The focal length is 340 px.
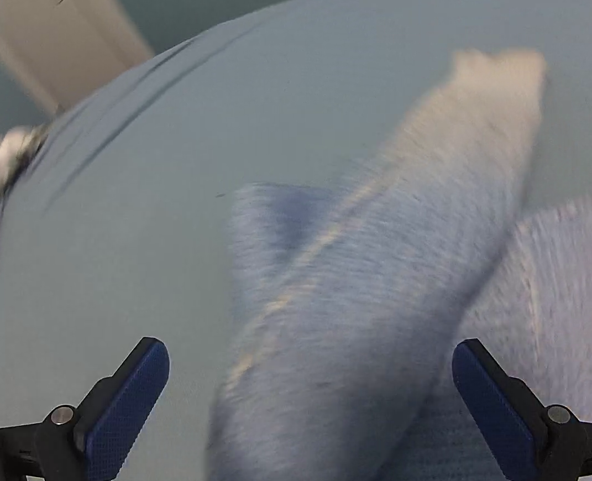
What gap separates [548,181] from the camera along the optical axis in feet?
0.548

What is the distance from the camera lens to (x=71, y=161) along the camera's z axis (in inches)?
17.00

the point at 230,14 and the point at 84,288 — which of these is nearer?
the point at 84,288

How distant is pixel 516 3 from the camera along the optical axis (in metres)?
0.275

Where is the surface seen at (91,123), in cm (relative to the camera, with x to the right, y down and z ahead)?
(-34.8, -19.6, 47.5)

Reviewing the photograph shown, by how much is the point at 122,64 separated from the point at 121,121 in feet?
4.298

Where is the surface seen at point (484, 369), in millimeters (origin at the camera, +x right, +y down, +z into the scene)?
(57, 40, 87)

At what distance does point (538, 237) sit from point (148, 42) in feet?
5.925

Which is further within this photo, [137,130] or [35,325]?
[137,130]

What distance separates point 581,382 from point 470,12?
0.383m

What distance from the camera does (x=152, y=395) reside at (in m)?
0.101

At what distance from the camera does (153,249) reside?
0.262 m

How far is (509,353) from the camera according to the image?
11.6 cm

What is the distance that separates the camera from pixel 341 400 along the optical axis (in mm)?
121

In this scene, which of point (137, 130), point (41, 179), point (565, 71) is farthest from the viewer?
point (41, 179)

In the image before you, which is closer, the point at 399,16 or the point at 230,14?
the point at 399,16

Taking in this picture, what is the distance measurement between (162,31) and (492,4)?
1.555m

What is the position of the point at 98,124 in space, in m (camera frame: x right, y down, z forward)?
(-0.319, -0.183, 0.455)

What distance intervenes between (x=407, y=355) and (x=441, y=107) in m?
0.152

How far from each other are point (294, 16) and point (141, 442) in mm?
506

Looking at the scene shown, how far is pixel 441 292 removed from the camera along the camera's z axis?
0.135 metres

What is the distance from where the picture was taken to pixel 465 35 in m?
0.266

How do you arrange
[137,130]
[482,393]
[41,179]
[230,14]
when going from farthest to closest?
1. [230,14]
2. [41,179]
3. [137,130]
4. [482,393]
